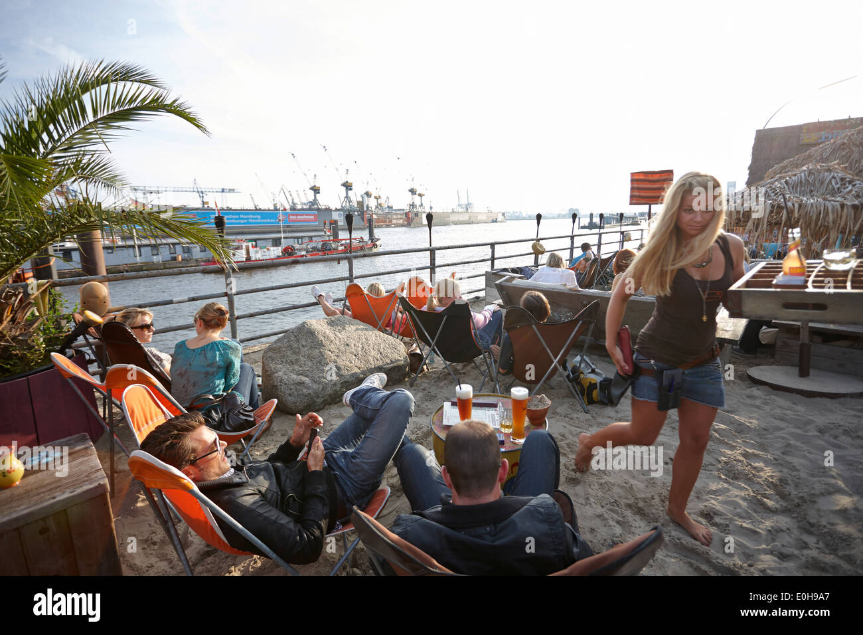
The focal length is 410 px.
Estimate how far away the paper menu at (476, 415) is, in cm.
239.5
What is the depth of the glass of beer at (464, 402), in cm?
217.6
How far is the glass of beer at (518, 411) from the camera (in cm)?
215.5
